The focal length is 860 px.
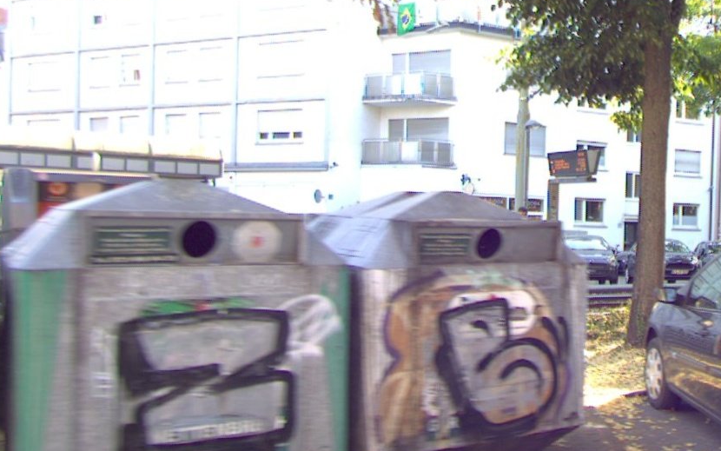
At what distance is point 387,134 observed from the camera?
40.7 meters

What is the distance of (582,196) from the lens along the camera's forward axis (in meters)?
41.4

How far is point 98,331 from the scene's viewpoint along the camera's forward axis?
3945 mm

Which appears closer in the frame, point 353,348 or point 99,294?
point 99,294

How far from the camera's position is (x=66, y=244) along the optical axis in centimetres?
397

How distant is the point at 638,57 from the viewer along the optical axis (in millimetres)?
9822

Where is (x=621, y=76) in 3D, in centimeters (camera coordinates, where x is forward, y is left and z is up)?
(998, -314, 173)

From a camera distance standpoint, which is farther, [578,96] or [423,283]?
[578,96]

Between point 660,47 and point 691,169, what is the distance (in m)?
37.3

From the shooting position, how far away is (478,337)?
188 inches

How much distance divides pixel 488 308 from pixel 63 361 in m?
2.12

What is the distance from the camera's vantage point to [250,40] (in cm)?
4038

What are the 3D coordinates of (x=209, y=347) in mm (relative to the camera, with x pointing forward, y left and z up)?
(4150, 679, -542)

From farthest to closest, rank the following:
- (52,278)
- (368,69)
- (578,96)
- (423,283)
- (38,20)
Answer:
1. (38,20)
2. (368,69)
3. (578,96)
4. (423,283)
5. (52,278)

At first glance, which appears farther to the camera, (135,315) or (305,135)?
(305,135)

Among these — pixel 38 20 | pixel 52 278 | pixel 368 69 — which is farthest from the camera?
pixel 38 20

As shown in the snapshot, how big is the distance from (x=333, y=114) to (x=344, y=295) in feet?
112

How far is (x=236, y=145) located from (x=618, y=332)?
32.1 meters

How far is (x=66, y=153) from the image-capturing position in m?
16.5

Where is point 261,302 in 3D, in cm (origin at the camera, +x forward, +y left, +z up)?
(424, 46, -36)

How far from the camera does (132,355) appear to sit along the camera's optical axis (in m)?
4.01

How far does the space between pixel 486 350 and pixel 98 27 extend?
44.7m

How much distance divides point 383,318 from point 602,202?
39.2 m
